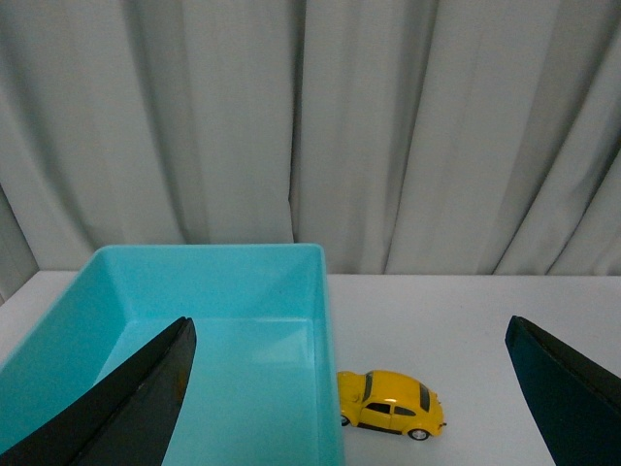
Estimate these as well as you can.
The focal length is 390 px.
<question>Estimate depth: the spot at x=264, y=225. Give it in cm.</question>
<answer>About 48.5 centimetres</answer>
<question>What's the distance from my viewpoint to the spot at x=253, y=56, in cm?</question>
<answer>About 37.2 centimetres</answer>
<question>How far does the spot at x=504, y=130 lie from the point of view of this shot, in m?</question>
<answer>About 0.415 metres</answer>
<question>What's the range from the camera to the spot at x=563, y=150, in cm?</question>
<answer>About 43.3 centimetres</answer>
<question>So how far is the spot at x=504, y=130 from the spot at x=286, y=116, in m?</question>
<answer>About 0.234 metres</answer>
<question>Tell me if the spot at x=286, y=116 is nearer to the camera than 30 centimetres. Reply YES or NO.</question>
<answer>NO</answer>
